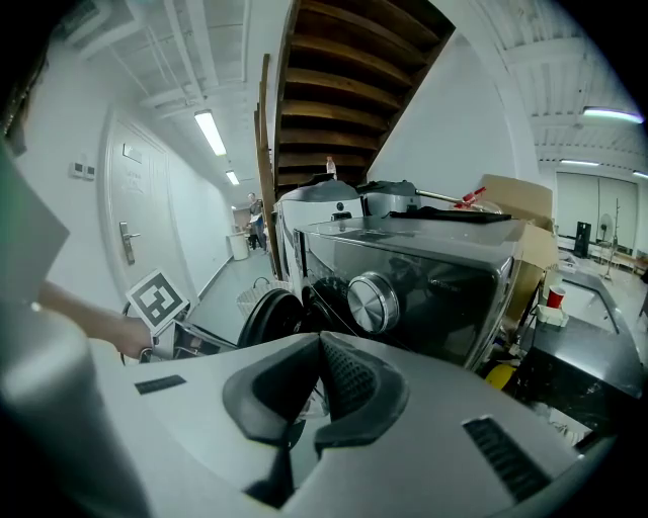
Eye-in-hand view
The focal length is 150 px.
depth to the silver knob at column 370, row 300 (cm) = 14
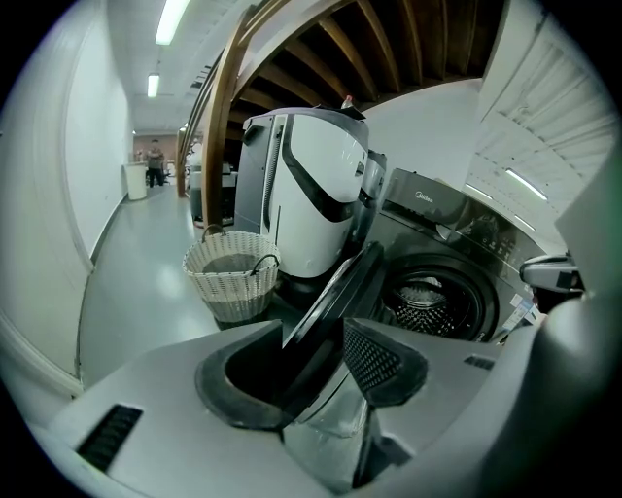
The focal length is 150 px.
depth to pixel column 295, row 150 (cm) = 55
